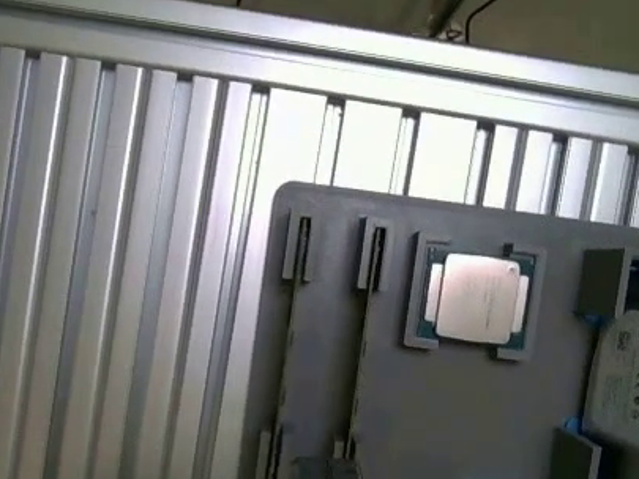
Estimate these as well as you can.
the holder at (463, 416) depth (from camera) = 13 inches.
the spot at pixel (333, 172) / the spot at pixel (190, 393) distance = 5 inches.
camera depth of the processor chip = 12 inches.
